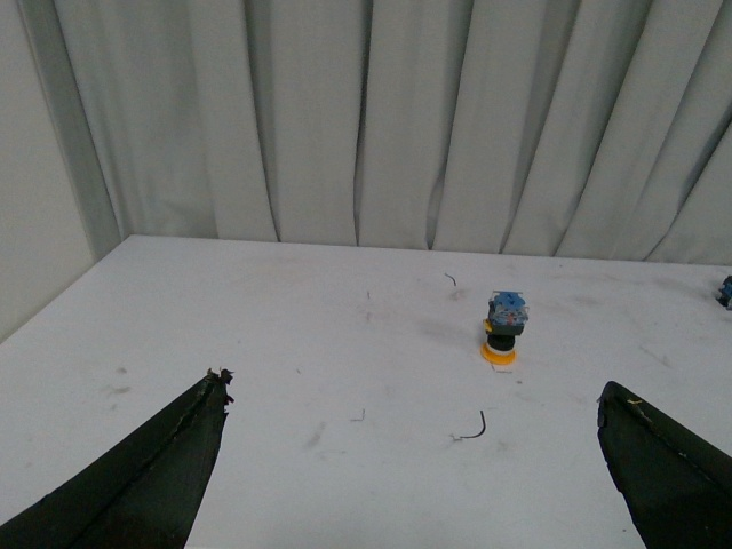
Query: Which one is more distant from the lens: the point at (48, 333) or the point at (679, 503)? Reply in plain English.
Result: The point at (48, 333) is the more distant one.
Query: Estimate depth: the point at (283, 286). I need it in m. A rough figure will do. Reply in plain English.
Result: 0.62 metres or so.
Query: In the actual world, the point at (332, 280) is how far from the point at (679, 503) in m? A rough figure will do. Reply in plain English.
Result: I get 0.57 metres.
Query: Less than 0.3 metres from the camera: is that where the point at (170, 301) is? True or false?
Result: False
